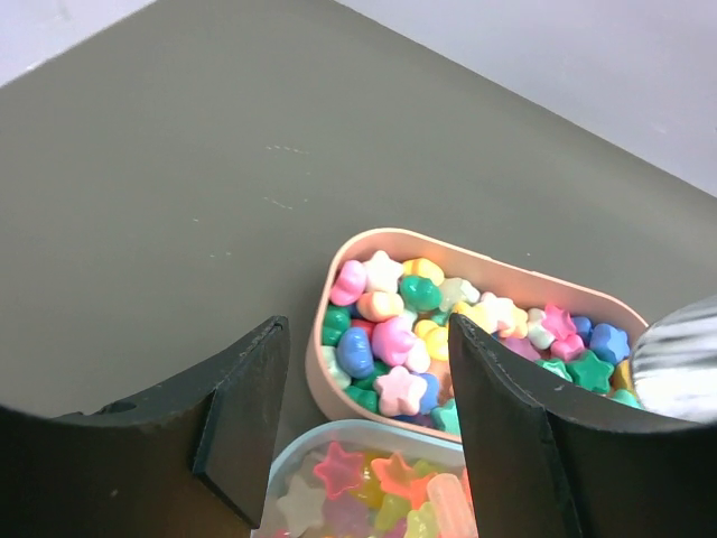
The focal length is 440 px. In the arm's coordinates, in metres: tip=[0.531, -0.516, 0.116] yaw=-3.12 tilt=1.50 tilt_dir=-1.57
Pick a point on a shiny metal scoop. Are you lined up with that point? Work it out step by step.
Shiny metal scoop: at (673, 359)
Going straight down, the gripper lands at: (336, 389)
Gap right in the image ≈ 0.126 m
Gap up in the image ≈ 0.001 m
Image right, in the arm's axes = (cos(yaw), sin(yaw)) = (cos(-3.12), sin(-3.12)) = (-1.000, -0.022)
Image up, in the arm's axes = (-sin(yaw), cos(yaw)) = (0.022, -1.000)
Move = gap right × image right + gap up × image up = 0.126 × (-1.000, -0.022) + 0.001 × (0.022, -1.000) = (-0.126, -0.004) m
Goal = tip + move = (0.531, -0.516) + (-0.126, -0.004) = (0.405, -0.520) m
Length of the move = √((-0.126)² + (-0.004)²) = 0.126 m
Lined up (within 0.02 m)? 0.126 ≥ 0.02, so no
